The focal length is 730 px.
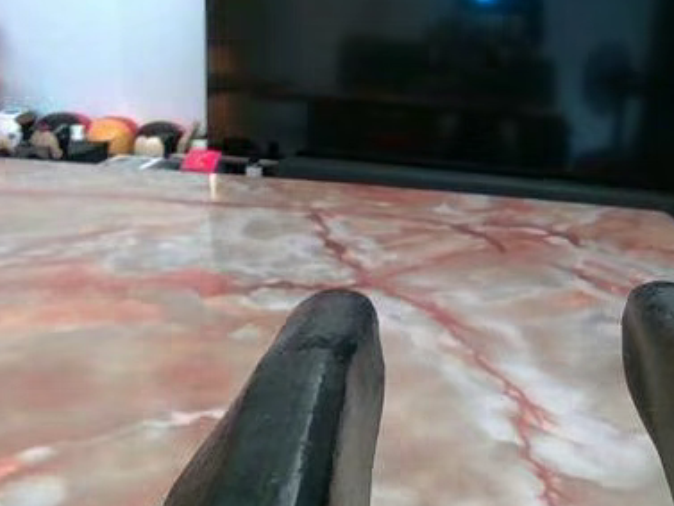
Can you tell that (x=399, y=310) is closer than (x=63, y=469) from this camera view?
No

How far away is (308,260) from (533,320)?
0.620 feet

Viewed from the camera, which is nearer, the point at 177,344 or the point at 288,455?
the point at 288,455

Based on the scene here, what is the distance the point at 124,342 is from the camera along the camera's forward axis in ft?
1.406

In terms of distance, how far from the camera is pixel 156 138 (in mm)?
1553

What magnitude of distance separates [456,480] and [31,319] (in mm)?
283

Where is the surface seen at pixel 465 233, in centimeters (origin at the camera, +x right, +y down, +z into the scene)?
(12.0, -1.8, 67.2)

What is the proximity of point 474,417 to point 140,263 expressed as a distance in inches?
11.90

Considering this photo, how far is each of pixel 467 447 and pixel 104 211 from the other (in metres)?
0.472

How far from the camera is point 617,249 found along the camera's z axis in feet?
2.100

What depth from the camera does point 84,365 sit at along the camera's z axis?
40.2 centimetres

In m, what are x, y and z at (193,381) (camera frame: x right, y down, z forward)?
(-0.072, 0.066, 0.384)

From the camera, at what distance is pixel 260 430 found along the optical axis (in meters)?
0.067

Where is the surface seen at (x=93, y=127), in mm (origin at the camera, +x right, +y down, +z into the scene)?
(-495, -257, 1579)

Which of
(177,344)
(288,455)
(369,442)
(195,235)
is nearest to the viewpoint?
(288,455)

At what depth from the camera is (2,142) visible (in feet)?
5.224

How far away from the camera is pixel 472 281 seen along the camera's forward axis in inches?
21.36

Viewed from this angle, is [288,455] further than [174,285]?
No

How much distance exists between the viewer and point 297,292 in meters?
0.506

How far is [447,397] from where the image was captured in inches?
14.56

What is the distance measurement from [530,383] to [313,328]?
0.325 metres

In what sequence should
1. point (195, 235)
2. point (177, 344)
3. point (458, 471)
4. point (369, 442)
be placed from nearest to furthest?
point (369, 442), point (458, 471), point (177, 344), point (195, 235)

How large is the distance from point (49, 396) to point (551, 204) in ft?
1.927
